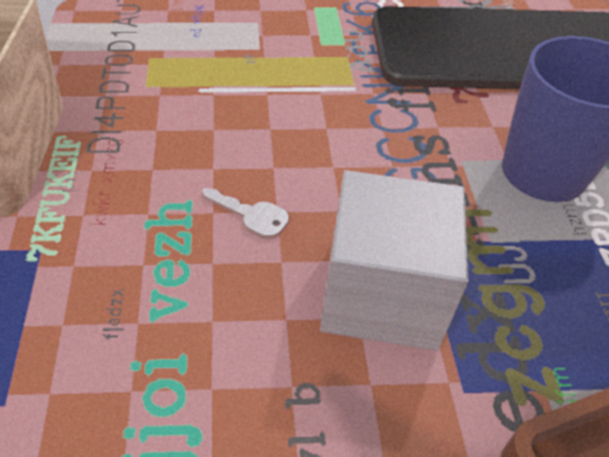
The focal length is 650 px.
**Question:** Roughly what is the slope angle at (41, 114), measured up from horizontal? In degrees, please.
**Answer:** 90 degrees

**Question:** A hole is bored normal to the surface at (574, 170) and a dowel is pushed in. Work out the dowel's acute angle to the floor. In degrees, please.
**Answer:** 7 degrees

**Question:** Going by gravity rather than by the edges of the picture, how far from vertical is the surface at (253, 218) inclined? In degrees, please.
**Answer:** 89 degrees

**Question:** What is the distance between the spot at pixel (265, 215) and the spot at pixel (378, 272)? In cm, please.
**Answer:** 8.3cm

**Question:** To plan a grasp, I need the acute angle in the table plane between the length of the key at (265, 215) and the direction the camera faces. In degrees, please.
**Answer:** 65 degrees

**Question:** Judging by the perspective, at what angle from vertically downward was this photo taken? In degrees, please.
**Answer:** 42 degrees

